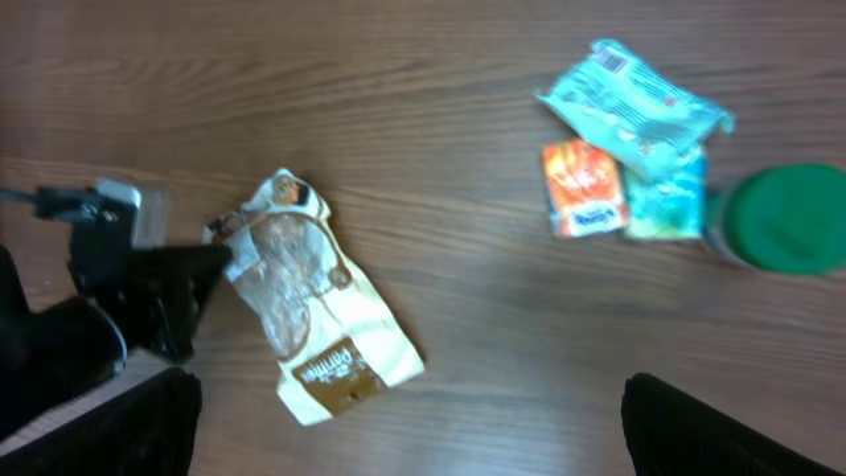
which object is closer to the fingertips, the white barcode label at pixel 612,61 or the orange packet at pixel 588,212? just the name please. Answer: the orange packet
Take the orange packet at pixel 588,212 as the reference point: in the frame, is the teal packet at pixel 636,117 up or down from it? Answer: up
Would translating the teal packet at pixel 636,117 in the image's +x direction increase its horizontal distance from the gripper? Answer yes or no. Answer: yes
Is advancing the gripper 100 millimetres enough to take its fingertips past the teal packet at pixel 636,117? Answer yes or no. Answer: no
